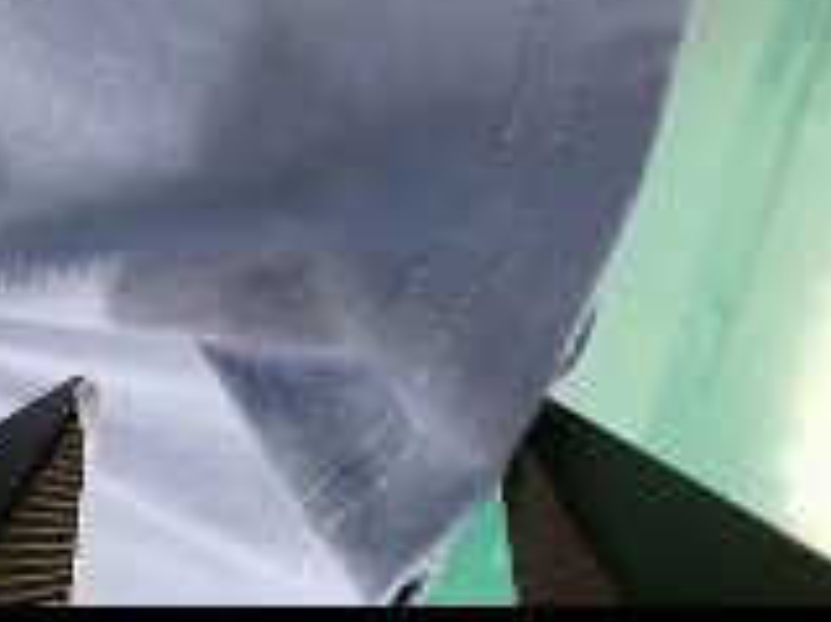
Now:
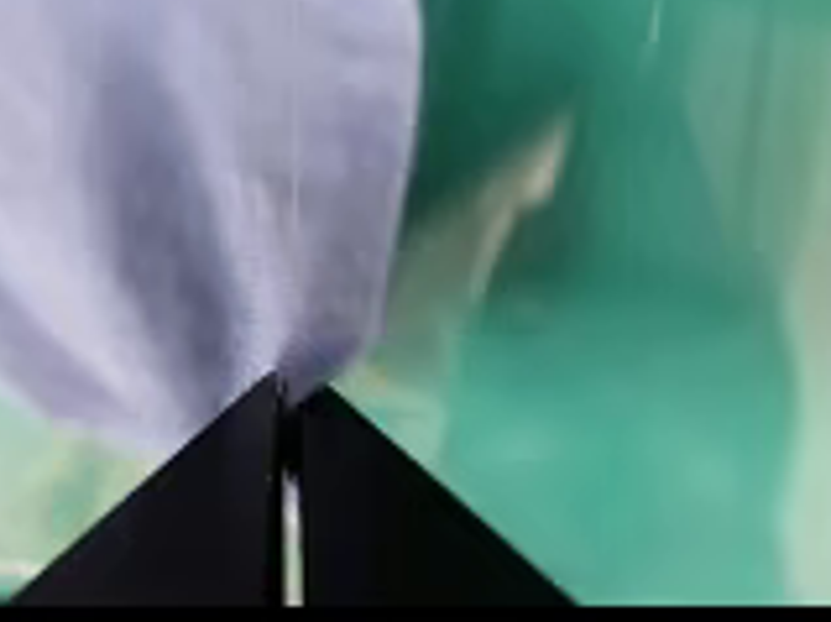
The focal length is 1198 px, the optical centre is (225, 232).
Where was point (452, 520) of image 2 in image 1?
on the gripper
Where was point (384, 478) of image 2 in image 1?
on the gripper
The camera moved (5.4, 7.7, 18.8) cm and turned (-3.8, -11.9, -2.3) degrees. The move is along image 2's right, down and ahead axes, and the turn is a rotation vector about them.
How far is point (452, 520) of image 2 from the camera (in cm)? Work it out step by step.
In image 1: it moves with the camera, so can't triangulate
Depth ≈ 11.9 cm
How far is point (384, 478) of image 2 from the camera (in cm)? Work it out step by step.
In image 1: it moves with the camera, so can't triangulate
Depth ≈ 12.9 cm
